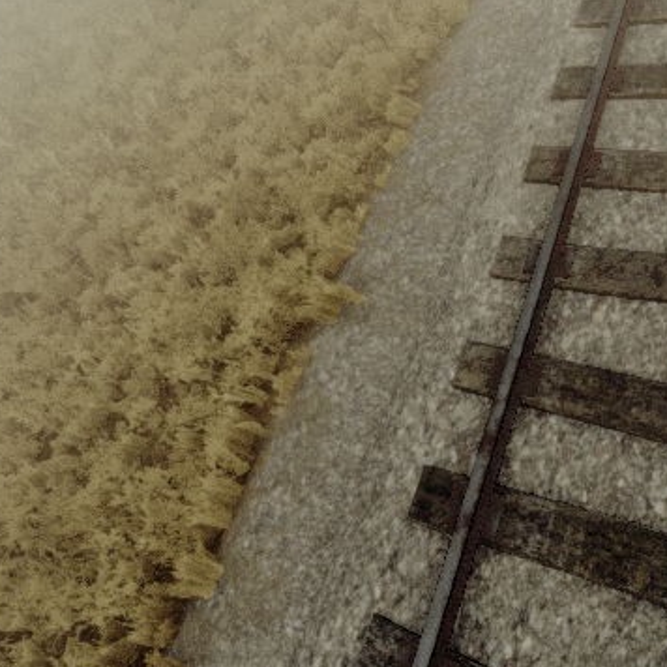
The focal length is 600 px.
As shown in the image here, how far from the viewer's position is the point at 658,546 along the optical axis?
11.8 ft

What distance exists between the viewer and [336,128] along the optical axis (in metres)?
7.72

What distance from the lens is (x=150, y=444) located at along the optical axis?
695 cm

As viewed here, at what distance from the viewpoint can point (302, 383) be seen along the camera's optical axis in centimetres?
581

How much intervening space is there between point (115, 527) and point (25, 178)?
6663 millimetres

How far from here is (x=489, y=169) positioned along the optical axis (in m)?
5.63

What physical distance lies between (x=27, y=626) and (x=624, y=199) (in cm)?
675

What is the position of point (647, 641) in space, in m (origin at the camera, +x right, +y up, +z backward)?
(1.86, -1.81, -3.49)

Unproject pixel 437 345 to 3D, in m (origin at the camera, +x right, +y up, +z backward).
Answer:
(0.90, -0.09, -5.02)

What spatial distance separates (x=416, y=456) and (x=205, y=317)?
129 inches

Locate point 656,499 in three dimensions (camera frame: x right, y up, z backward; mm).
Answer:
(2105, -1073, -3744)

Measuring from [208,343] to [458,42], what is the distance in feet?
15.1

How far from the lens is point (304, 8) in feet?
28.3

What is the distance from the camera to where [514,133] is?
562 cm

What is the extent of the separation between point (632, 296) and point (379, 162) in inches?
147

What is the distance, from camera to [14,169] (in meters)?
10.8

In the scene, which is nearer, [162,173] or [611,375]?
[611,375]

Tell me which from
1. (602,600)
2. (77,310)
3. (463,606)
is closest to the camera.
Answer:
(602,600)

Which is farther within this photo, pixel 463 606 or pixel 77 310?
pixel 77 310

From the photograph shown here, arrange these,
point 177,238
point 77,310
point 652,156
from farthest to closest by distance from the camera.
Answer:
point 77,310 > point 177,238 > point 652,156

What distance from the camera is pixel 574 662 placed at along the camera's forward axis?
3.64 metres

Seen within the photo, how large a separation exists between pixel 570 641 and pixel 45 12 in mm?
14007
